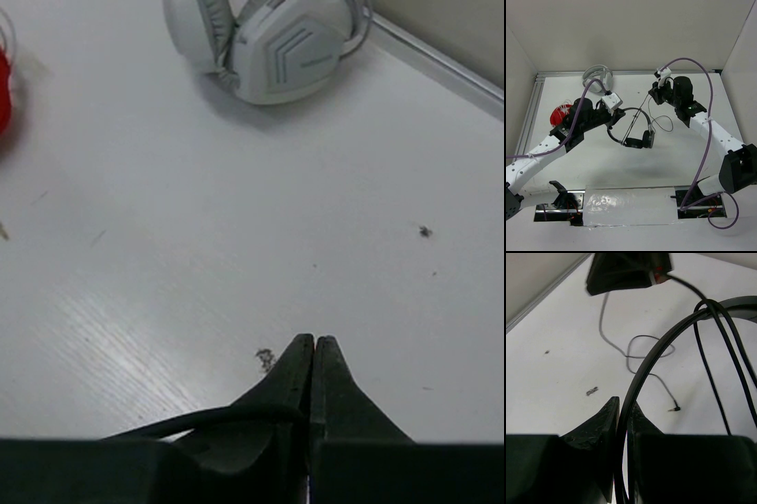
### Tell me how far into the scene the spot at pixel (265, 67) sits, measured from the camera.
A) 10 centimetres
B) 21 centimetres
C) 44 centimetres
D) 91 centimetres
C)

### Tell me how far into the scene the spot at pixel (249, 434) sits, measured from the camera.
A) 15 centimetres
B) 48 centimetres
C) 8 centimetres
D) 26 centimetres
C)

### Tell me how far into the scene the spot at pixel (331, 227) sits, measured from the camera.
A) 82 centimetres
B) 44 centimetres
B)

